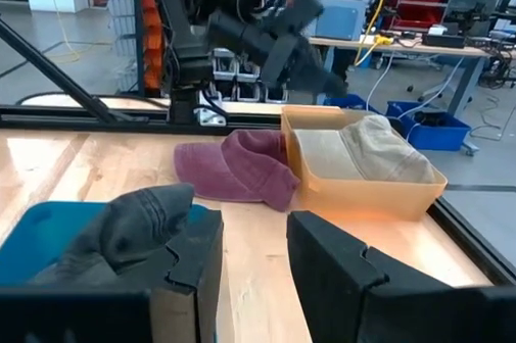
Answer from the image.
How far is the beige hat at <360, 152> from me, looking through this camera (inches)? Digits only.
19.5
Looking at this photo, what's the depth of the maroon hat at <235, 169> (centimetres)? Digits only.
47.8
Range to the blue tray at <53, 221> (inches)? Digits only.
13.4
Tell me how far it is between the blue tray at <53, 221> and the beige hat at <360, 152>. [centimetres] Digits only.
41.8
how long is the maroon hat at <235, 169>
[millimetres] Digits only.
175
